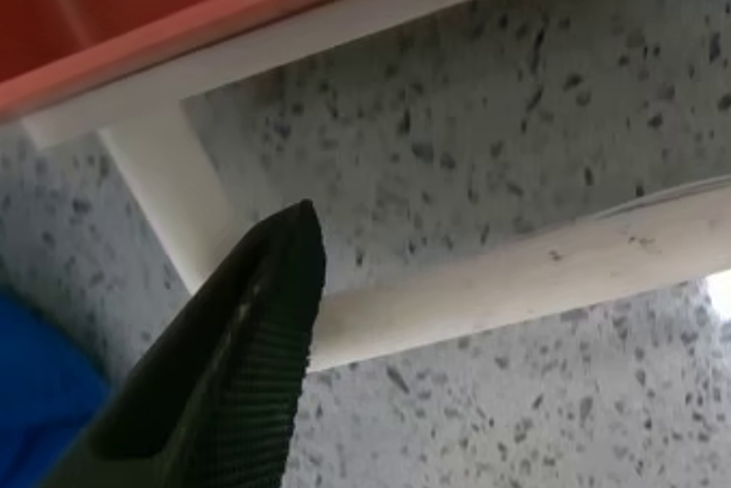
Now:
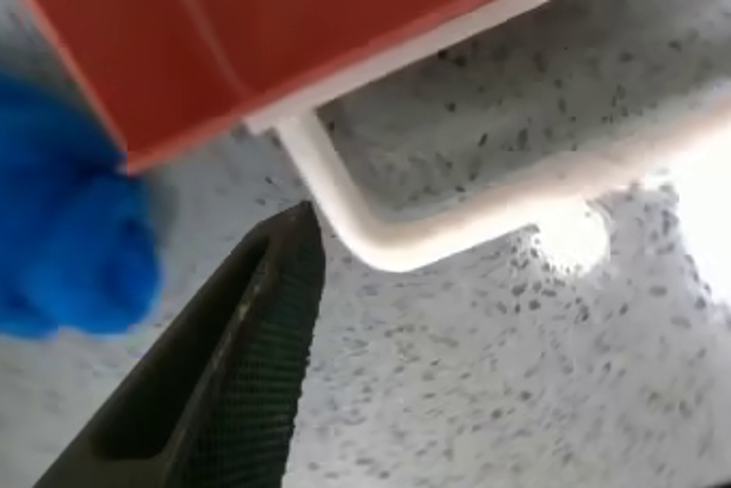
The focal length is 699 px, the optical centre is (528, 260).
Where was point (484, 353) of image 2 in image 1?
out of view
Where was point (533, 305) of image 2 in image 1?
out of view
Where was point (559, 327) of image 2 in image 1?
out of view
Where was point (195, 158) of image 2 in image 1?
hidden
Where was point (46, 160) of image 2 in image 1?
out of view
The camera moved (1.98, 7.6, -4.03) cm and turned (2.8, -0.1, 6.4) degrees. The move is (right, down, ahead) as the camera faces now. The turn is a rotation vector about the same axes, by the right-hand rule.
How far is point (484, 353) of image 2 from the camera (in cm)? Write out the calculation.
Same point in image 1: out of view, so can't triangulate
Estimated depth: about 22.9 cm
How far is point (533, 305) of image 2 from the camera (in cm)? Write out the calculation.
Same point in image 1: out of view, so can't triangulate
Estimated depth: about 22.2 cm
